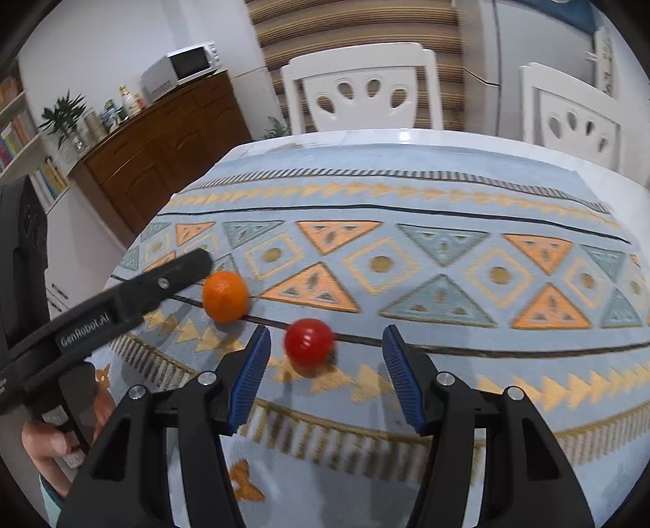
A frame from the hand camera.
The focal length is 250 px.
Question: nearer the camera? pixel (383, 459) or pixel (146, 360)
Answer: pixel (383, 459)

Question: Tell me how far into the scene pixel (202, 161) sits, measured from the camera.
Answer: 124.6 cm

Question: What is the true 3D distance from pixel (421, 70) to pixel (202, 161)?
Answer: 126.9 cm

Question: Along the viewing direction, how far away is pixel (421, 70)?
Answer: 40.3 cm

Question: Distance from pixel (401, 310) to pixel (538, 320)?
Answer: 11.1 cm

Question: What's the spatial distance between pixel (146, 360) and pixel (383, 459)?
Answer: 21.9 cm

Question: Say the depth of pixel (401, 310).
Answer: 17.0 cm

